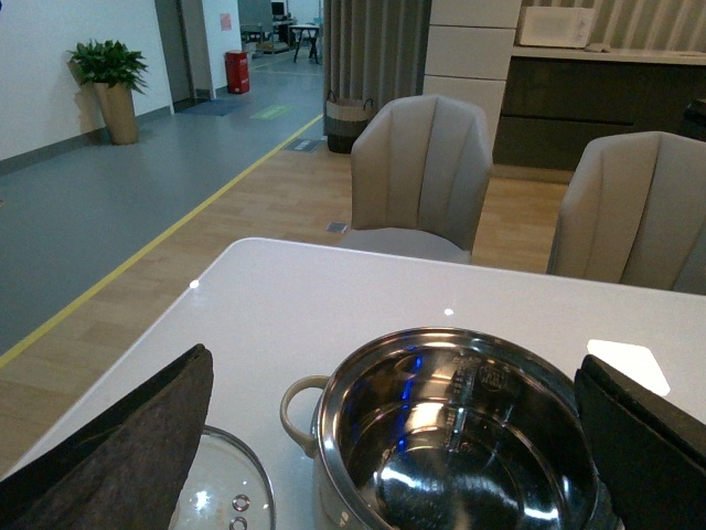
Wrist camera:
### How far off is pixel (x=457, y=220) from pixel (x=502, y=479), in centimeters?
About 112.6 cm.

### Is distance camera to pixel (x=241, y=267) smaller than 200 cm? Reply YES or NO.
YES.

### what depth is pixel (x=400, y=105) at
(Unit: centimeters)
About 143.1 cm.

